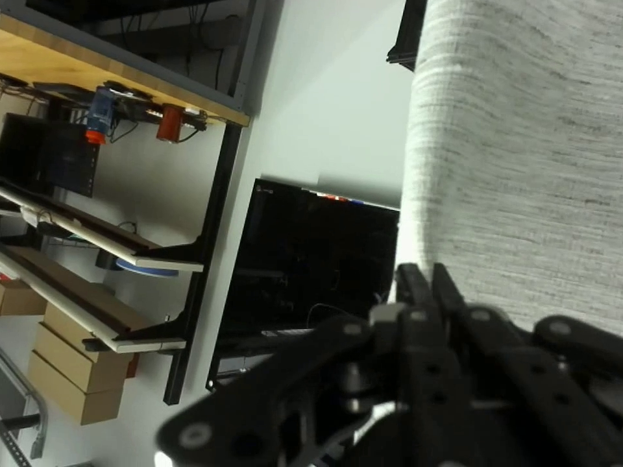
depth to the point at (x=180, y=60): 8.6 feet
closer to camera (the point at (x=187, y=83) vs the point at (x=454, y=444)): the point at (x=454, y=444)
the point at (x=344, y=191) z distance from camera: 6.4 feet
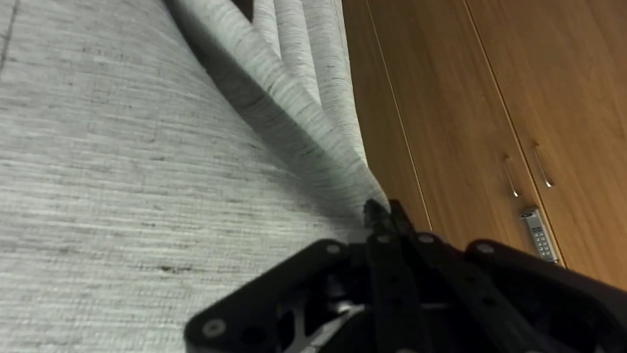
depth to the point at (x=607, y=39): 2.4 feet
closer to camera (the point at (x=387, y=16) vs the point at (x=450, y=180)): the point at (x=450, y=180)
the point at (x=486, y=177) z distance from camera: 3.1 feet
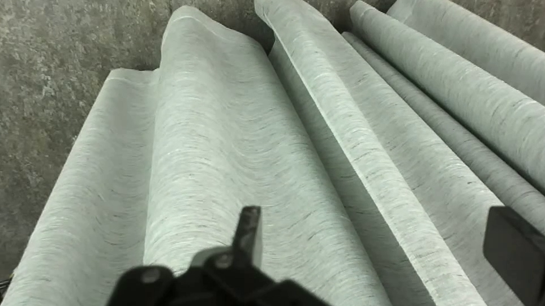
depth to the point at (x=51, y=107): 4.1 feet
closer to camera (the point at (x=239, y=8) vs the point at (x=533, y=31)): the point at (x=239, y=8)
the point at (x=128, y=297) z distance from camera: 0.3 feet
